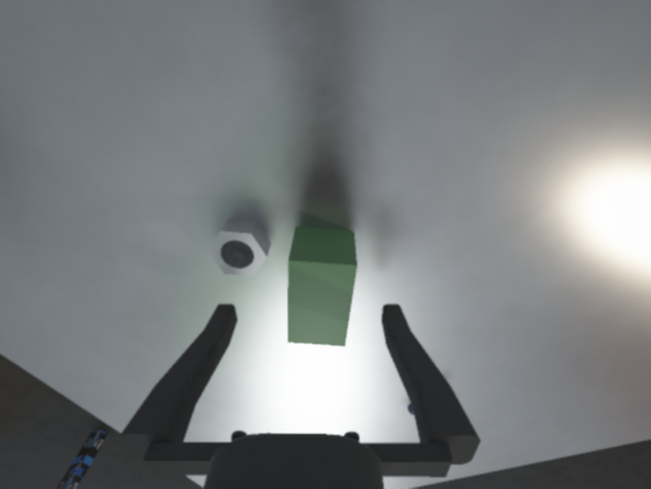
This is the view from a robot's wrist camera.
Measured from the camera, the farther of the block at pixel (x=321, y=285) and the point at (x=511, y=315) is the point at (x=511, y=315).
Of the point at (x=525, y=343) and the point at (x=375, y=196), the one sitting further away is the point at (x=525, y=343).
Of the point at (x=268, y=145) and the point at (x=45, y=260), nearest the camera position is the point at (x=268, y=145).
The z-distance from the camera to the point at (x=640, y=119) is 0.139 metres.
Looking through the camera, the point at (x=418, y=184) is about 0.157 metres away.
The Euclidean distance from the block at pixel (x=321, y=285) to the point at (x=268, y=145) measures 0.068 metres.
